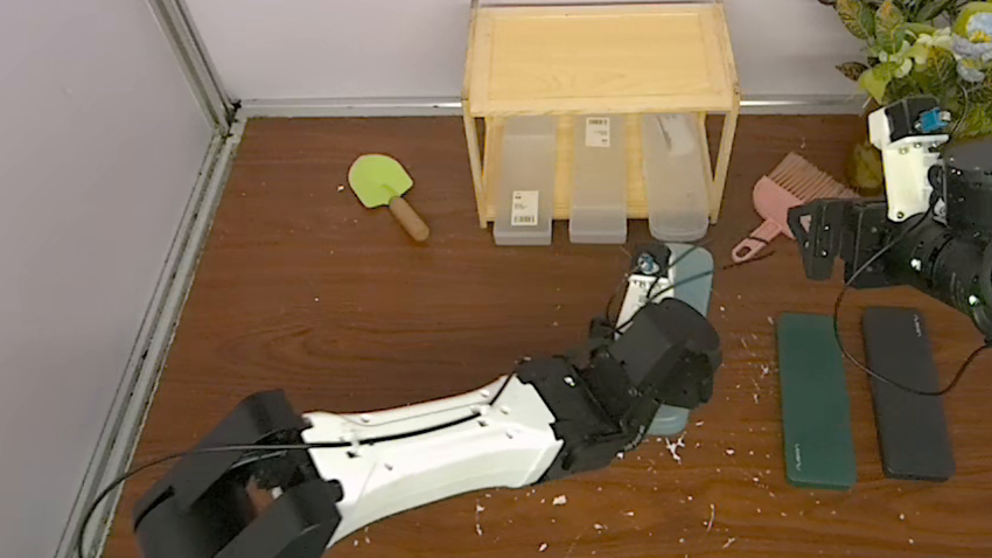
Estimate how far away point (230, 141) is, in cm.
123.6
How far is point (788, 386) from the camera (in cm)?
93.0
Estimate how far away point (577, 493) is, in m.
0.88
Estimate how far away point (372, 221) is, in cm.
111.3
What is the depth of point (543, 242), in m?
1.05
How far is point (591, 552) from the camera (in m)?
0.84
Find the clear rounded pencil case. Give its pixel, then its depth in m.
(675, 147), 1.146 m
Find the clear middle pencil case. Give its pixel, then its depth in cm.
(598, 146), 113.4 cm
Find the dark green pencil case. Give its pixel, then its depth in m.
(816, 417), 0.903 m
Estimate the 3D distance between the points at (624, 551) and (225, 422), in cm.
49.8
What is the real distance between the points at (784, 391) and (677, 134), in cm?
38.0
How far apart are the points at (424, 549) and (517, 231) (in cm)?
37.2
